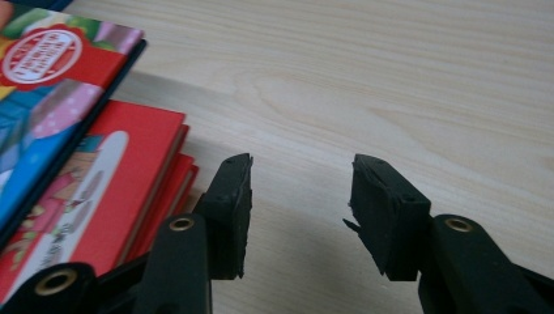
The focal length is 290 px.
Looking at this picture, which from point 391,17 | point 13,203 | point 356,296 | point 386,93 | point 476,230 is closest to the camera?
point 476,230

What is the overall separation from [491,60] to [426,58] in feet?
0.125

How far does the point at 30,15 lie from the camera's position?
130 mm

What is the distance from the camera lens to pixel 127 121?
4.37 inches

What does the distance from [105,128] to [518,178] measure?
0.600 ft

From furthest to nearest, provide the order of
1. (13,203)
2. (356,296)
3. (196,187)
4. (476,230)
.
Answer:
(196,187) > (356,296) > (13,203) > (476,230)

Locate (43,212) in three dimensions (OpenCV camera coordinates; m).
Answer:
(-0.079, 0.019, 0.095)

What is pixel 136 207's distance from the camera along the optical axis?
9.4 cm

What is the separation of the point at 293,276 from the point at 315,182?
4.4 centimetres

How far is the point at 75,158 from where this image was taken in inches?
4.10

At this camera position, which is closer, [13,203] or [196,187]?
[13,203]

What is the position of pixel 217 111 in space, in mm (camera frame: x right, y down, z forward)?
(-33, -25, 160)

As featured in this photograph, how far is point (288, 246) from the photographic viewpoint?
0.122 meters

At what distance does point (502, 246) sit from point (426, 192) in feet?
0.115

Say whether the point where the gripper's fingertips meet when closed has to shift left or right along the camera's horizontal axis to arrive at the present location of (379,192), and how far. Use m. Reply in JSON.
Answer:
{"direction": "right", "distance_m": 0.019}

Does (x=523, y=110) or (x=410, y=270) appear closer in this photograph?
(x=410, y=270)

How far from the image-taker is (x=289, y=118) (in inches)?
6.12

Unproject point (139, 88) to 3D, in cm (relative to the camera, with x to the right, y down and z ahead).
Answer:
(-8.3, -4.2, 17.2)

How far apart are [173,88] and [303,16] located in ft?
0.338

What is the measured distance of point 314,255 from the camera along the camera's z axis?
0.120 meters

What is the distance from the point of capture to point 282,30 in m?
0.191

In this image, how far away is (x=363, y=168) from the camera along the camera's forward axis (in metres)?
0.088

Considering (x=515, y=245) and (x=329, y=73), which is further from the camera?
(x=329, y=73)

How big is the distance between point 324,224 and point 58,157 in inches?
4.19

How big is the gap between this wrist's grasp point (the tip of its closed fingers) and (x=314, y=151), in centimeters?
3.5

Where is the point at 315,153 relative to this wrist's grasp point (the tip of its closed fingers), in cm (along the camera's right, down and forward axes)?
(1.1, -0.8, 3.1)

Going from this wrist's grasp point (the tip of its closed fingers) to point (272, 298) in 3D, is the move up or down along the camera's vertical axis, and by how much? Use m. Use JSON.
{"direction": "down", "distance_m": 0.050}
